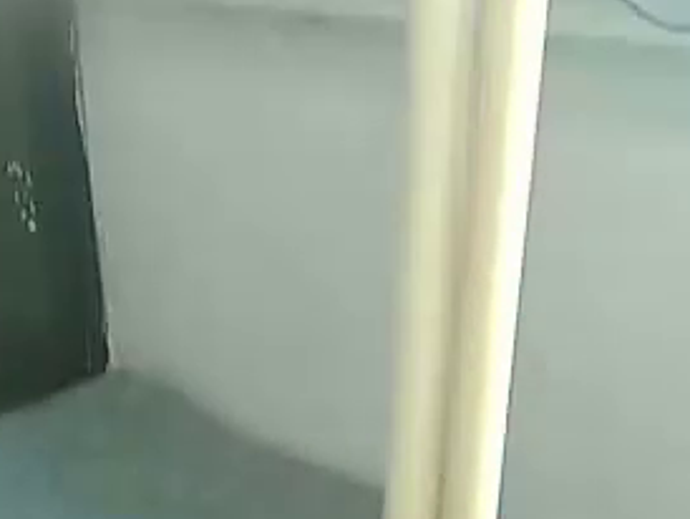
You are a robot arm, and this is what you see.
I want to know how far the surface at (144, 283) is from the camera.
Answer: 74.1 cm
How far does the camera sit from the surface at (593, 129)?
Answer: 48.4 cm
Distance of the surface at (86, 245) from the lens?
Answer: 75.4 cm
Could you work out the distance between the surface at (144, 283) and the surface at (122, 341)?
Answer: 5.5 cm
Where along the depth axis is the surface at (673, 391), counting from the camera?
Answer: 48.3 cm
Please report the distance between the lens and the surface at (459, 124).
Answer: 11.3 cm
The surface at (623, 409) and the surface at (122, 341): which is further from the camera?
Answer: the surface at (122, 341)
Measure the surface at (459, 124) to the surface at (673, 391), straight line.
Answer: 40.0 cm
